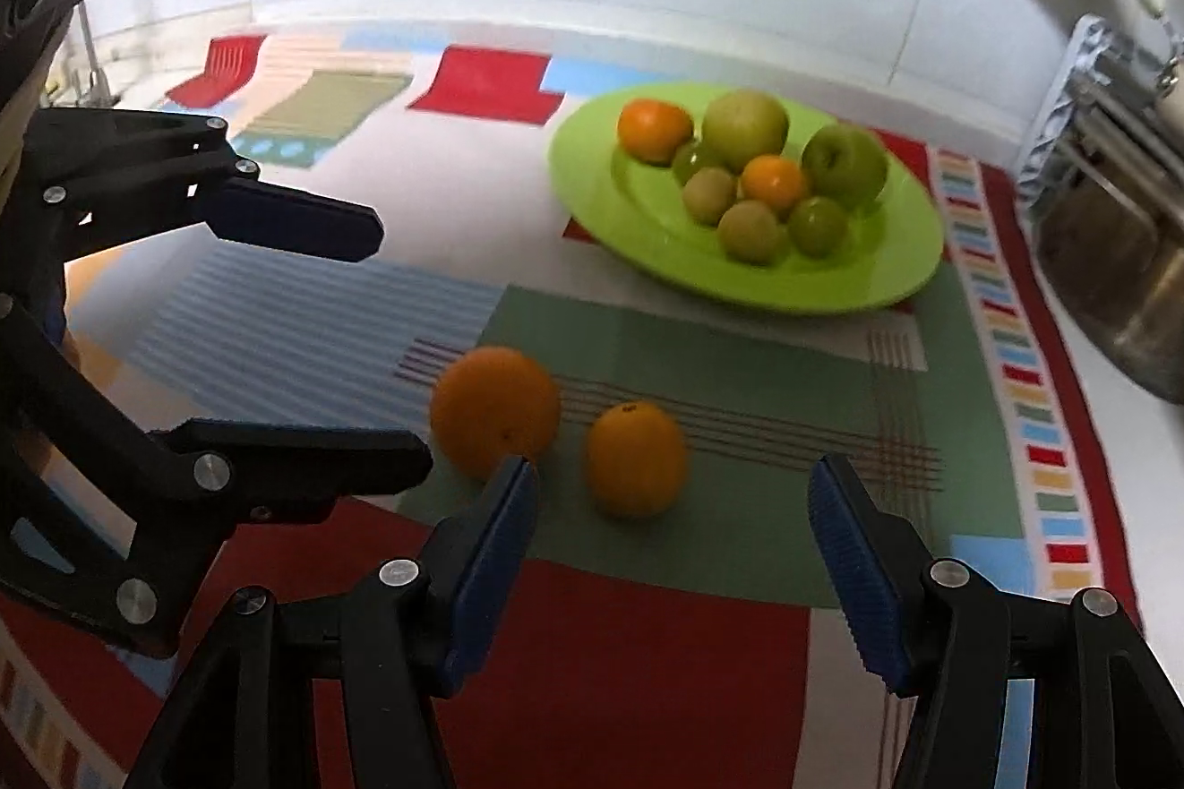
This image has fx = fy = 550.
Judging sizes from this photo as if everything were the same distance away, would you underestimate or overestimate the size of the green round fruit at (817, 227) relative to the orange at (493, 404)?
Underestimate.
Plotting raw top-origin pixel (x, y) centers on a standard y-up chart, which point sits nearer the chart's top, the orange at (493, 404) or the green round fruit at (817, 227)?
The orange.
If this scene were split into depth-ordered layers for compositing, would the layer for the green round fruit at (817, 227) sit below the layer for the orange at (493, 404)?
Yes.
Listing the orange at (493, 404) and the green round fruit at (817, 227) by position from left to right, someone accidentally reversed the order. Which ended up first, the orange at (493, 404) or the green round fruit at (817, 227)?
The green round fruit.
Suppose an object were set at the exact midpoint of the orange at (493, 404) and the green round fruit at (817, 227). Would it show up left of the orange at (493, 404) in the image?
No.
